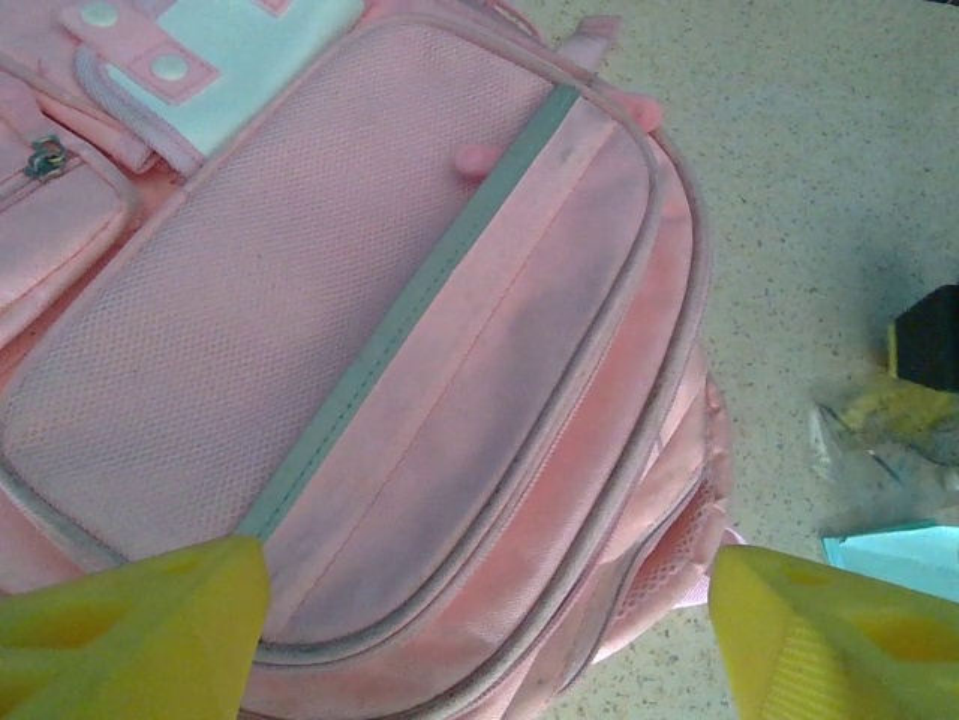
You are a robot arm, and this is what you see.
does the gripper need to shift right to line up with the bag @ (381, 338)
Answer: nope
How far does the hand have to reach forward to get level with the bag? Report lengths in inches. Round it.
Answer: 4in
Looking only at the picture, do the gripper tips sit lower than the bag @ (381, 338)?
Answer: yep
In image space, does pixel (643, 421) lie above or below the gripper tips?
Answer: above
